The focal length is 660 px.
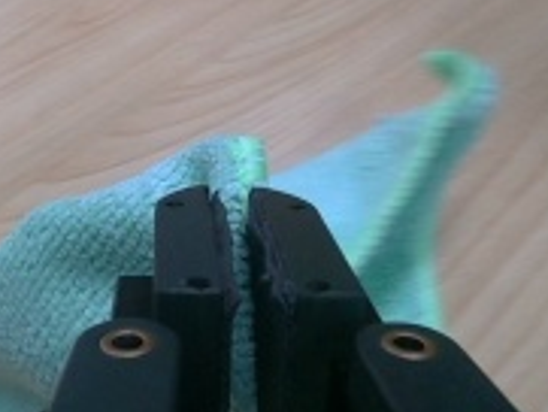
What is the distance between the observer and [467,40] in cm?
28.3

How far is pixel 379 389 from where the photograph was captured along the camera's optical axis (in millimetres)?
71

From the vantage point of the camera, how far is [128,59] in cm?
24.5

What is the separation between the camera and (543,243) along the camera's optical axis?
9.13 inches

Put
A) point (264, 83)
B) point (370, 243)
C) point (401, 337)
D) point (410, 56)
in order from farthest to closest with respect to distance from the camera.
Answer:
point (410, 56)
point (264, 83)
point (370, 243)
point (401, 337)

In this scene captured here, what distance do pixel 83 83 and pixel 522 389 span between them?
175 mm

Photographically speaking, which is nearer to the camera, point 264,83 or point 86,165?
point 86,165

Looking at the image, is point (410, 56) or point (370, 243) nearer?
point (370, 243)

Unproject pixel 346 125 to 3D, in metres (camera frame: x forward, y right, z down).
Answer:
(0.246, 0.025, -0.029)

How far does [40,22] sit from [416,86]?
0.145 meters

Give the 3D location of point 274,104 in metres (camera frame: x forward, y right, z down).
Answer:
(0.245, -0.001, -0.037)

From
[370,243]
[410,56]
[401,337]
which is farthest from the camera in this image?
[410,56]

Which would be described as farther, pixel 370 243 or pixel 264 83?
pixel 264 83

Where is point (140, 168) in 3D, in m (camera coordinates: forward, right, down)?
(0.218, -0.045, -0.013)

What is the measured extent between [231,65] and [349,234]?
3.32 inches

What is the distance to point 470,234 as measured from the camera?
228 millimetres

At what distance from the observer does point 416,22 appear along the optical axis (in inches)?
11.19

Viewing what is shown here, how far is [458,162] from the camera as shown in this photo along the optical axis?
24.5 cm

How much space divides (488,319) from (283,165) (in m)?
0.082

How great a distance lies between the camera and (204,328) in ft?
0.263

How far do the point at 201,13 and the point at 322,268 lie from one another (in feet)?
0.654

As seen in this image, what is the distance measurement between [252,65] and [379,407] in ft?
0.653

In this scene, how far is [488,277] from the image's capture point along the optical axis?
0.723 feet
